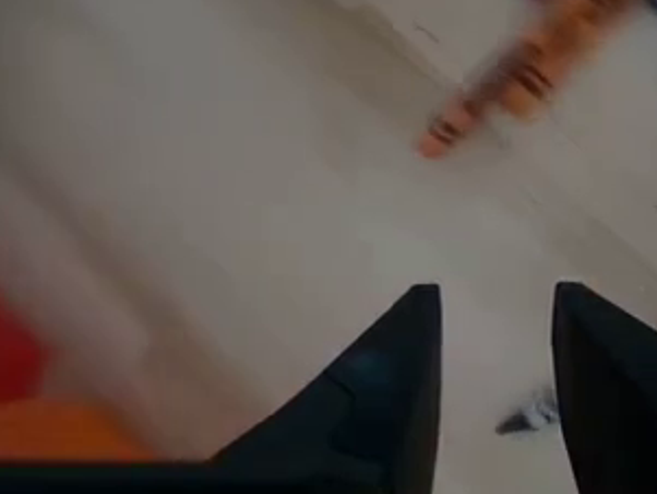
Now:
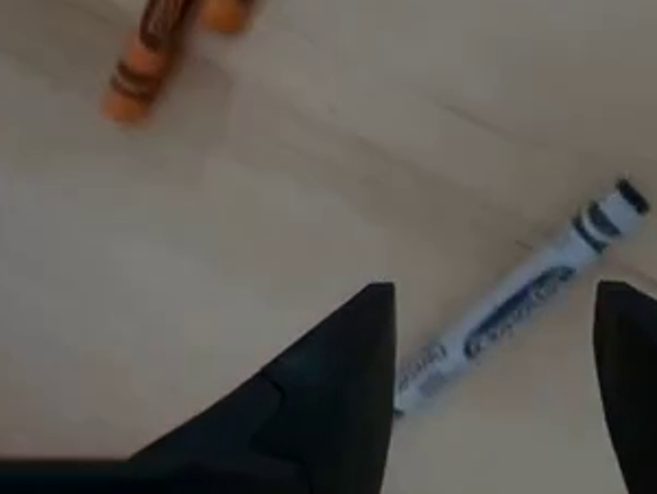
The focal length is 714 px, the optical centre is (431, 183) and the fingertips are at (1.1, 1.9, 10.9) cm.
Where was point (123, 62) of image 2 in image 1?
[442, 116]
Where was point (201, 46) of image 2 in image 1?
[495, 120]
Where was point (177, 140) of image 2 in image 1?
[462, 184]
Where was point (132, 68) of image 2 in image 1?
[448, 122]
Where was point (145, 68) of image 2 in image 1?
[458, 125]
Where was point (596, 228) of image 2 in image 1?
out of view
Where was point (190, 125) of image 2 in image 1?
[474, 175]
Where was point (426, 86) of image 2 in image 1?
[650, 193]
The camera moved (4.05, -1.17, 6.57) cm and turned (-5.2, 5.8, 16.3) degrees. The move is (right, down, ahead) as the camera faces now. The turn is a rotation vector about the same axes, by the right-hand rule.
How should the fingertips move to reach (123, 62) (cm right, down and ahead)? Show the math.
Match in image 1: (442, 116)
Lens distortion: small
With the camera's turn undone = (442, 116) rotated by (5.2, -5.8, -16.3) degrees = (341, 60)
Shift in x = 341 - 123 = 218 px
Pixels from centre = 341 - 431 = -90 px
Depth = (focal length × move right - pixels from centre × move ahead) / shift = (714 × 4.05 - (-90) × 6.57) / 218 = (2891.7 - (-591.3)) / 218 = 3483 / 218 = 16.0 cm
Right of the camera = (x - centre x) × depth / focal length = (123 - 431) × 16.0 / 714 = -6.9 cm
Down from the camera = (y - centre y) × depth / focal length = (62 - 183) × 16.0 / 714 = -2.7 cm
Offset = (right, down, depth) - fingertips = (-6.9, -2.7, 16.0) - (1.1, 1.9, 10.9) = (-8.0, -4.6, 5.1) cm
Would the fingertips close on that exact spot? no
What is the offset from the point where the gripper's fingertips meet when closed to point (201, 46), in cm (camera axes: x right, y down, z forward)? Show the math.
Match in image 1: (495, 120)
Lens distortion: small
With the camera's turn undone = (495, 120) rotated by (5.2, -5.8, -16.3) degrees = (394, 50)
Shift in x = 394 - 201 = 193 px
Pixels from centre = 394 - 431 = -37 px
Depth = (focal length × move right - pixels from centre × move ahead) / shift = (714 × 4.05 - (-37) × 6.57) / 193 = (2891.7 - (-243.09)) / 193 = 3134.79 / 193 = 16.2 cm
Right of the camera = (x - centre x) × depth / focal length = (201 - 431) × 16.2 / 714 = -5.2 cm
Down from the camera = (y - centre y) × depth / focal length = (46 - 183) × 16.2 / 714 = -3.1 cm
Offset = (right, down, depth) - fingertips = (-5.2, -3.1, 16.2) - (1.1, 1.9, 10.9) = (-6.3, -5.0, 5.3) cm
Would the fingertips close on that exact spot? no
